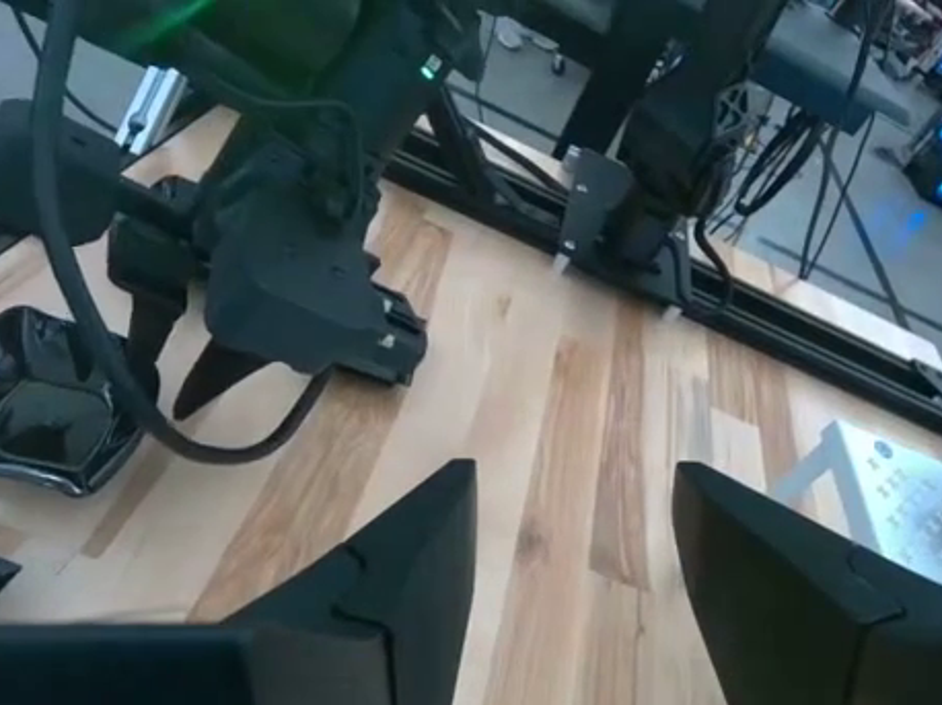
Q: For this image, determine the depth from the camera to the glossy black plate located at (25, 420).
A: 29.2 centimeters
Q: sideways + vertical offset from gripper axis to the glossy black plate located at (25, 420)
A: left 22.7 centimeters, down 6.7 centimeters
